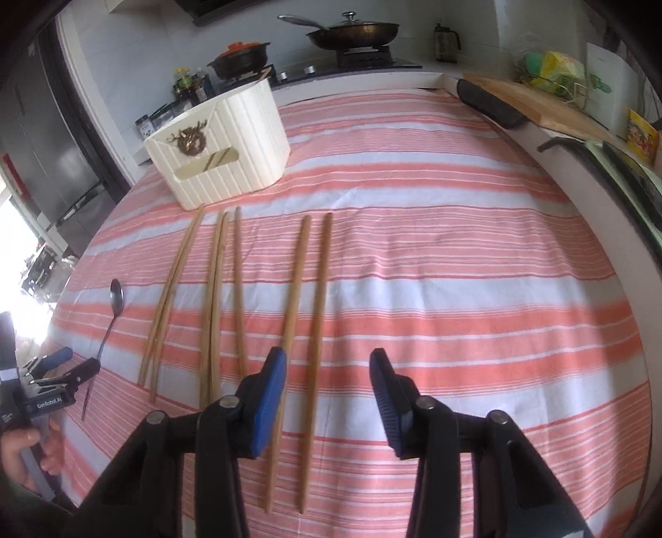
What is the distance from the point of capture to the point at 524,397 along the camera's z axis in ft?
0.35

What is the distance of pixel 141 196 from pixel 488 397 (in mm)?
645

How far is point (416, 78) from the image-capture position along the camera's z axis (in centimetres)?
45.8

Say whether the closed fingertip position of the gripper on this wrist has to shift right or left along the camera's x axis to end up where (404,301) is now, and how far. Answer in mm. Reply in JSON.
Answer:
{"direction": "right", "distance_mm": 51}

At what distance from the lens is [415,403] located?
0.242ft

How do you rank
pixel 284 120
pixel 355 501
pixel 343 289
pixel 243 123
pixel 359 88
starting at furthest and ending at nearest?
pixel 359 88 > pixel 284 120 > pixel 243 123 > pixel 343 289 > pixel 355 501

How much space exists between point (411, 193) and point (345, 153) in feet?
0.39

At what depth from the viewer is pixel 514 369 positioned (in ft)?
0.39

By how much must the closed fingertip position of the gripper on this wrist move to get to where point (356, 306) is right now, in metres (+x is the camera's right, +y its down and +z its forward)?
(0.019, -0.023, 0.042)

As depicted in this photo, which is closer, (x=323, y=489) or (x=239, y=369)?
(x=323, y=489)

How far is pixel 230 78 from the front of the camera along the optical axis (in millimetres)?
660

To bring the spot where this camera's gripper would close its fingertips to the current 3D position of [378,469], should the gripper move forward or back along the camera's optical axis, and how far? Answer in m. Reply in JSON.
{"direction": "back", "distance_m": 0.020}

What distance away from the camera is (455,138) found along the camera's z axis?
287 mm

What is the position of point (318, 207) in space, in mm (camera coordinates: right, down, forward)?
(-8, -77, 242)

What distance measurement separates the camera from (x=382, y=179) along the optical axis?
0.25 metres

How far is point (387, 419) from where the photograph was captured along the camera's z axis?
0.08 metres

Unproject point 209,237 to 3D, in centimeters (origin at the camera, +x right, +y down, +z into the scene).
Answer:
(-12.9, -5.3, 25.7)

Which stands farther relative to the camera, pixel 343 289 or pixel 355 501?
pixel 343 289

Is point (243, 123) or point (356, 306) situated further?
point (243, 123)

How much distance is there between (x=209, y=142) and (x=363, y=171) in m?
0.18

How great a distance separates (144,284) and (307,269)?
0.20m

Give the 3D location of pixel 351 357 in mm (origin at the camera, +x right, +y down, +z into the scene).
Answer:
(15, 44, 152)

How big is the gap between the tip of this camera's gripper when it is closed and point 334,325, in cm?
4.0

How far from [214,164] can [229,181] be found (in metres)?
0.03

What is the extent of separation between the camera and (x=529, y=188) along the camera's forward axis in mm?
205

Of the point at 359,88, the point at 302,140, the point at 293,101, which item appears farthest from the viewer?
the point at 293,101

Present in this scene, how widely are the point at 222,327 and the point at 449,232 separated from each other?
199 mm
